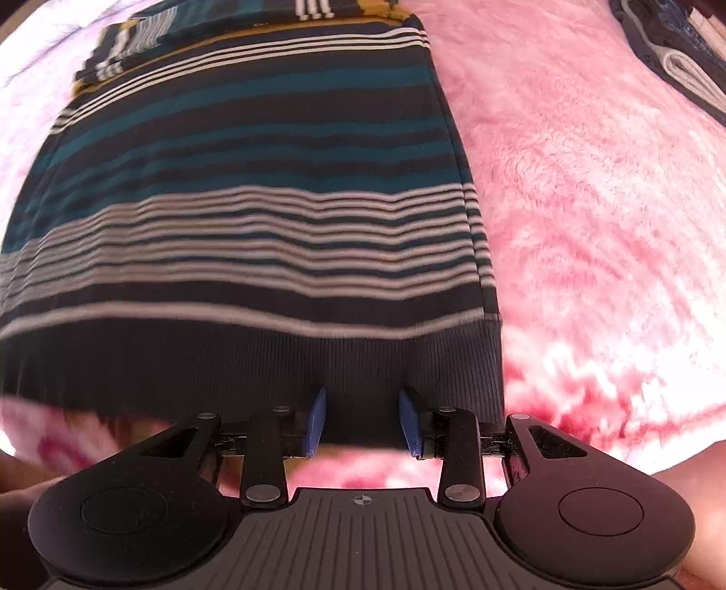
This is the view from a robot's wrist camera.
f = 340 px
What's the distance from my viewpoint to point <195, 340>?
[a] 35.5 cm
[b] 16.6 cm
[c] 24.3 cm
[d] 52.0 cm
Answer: b
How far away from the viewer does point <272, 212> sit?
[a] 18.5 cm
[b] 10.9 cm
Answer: a
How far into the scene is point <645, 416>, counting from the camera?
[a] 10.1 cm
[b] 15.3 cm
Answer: b
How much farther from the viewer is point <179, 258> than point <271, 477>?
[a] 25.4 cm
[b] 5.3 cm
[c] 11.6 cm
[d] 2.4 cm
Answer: c
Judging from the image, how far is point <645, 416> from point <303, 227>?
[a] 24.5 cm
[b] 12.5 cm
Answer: a
